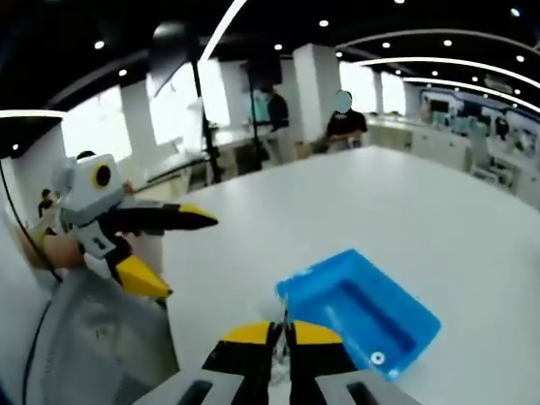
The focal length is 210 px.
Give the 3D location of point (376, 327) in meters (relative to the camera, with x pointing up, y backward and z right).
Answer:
(-0.154, -0.194, 0.132)

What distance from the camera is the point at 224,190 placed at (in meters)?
0.716

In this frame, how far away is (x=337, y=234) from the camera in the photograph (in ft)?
1.277

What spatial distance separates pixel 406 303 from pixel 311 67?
3917 mm

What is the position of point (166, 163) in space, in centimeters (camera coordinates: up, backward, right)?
(19.0, -86.2, -48.3)

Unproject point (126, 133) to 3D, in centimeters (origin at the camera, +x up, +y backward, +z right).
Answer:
(141.7, -314.4, -280.4)

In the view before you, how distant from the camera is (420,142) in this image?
1971mm

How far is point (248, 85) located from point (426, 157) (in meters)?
2.168

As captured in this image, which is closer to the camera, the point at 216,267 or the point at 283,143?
the point at 216,267

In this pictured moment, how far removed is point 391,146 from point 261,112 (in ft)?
7.369

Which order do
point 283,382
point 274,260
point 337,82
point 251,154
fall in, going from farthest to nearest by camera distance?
point 337,82 > point 251,154 > point 274,260 > point 283,382

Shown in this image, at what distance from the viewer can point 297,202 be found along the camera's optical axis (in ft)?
1.804

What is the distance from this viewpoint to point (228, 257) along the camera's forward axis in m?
0.376

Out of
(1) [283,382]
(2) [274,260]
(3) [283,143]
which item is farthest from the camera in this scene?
(3) [283,143]

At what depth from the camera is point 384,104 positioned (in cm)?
461.0

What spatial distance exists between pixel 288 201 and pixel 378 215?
0.243m

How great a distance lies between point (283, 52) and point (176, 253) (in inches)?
180.64

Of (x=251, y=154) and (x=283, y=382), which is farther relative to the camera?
(x=251, y=154)

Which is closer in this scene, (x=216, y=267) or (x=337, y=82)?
(x=216, y=267)

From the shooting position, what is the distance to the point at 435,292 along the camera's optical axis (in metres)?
0.213

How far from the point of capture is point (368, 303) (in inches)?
8.98

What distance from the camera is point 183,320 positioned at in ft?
0.817

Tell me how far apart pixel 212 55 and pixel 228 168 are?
253.9 centimetres
